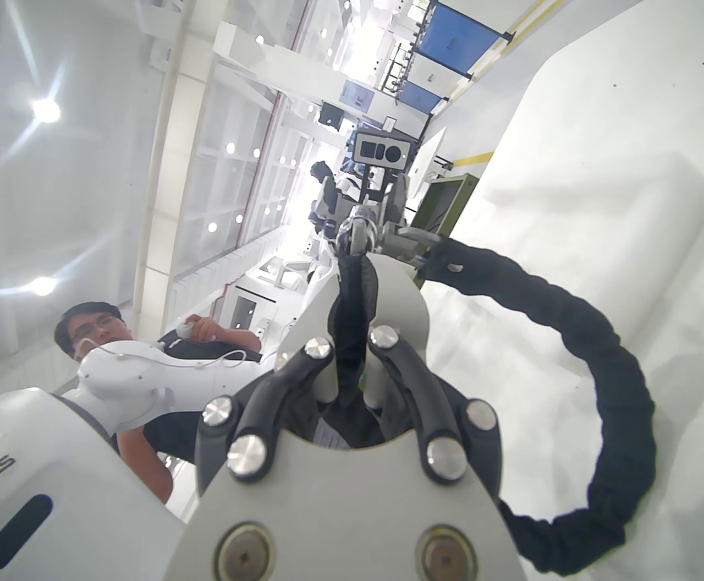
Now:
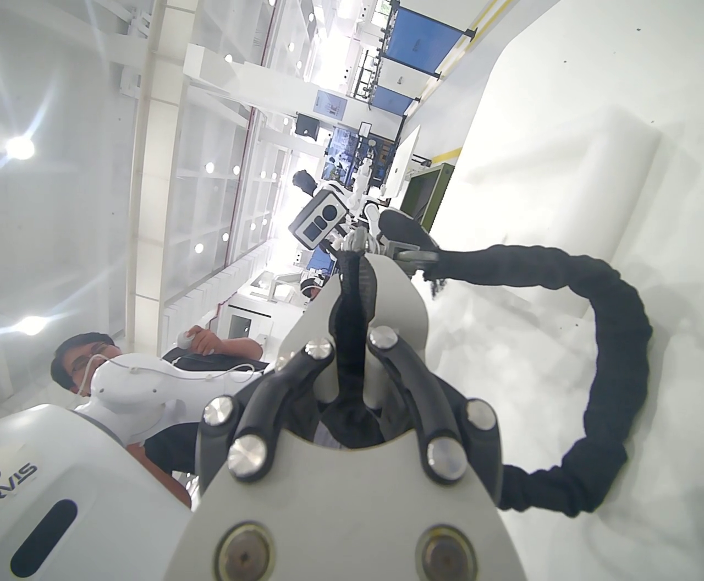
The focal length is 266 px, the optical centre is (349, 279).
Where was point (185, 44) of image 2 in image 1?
[218, 21]
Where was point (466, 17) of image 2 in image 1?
[506, 20]
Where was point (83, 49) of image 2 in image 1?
[115, 18]
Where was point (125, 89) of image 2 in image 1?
[153, 61]
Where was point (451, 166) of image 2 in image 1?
[475, 178]
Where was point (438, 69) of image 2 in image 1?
[470, 70]
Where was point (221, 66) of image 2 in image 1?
[251, 47]
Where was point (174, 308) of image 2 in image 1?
[182, 283]
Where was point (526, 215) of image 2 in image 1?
[554, 252]
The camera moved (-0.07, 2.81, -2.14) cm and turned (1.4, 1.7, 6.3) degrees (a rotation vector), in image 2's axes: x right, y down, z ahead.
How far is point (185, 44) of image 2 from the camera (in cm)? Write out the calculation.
Match in image 1: (218, 21)
Lens distortion: too large to triangulate
Depth ~ 302.8 cm
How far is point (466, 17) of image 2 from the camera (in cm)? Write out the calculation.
Match in image 1: (506, 20)
Lens distortion: too large to triangulate
Depth ~ 331.8 cm
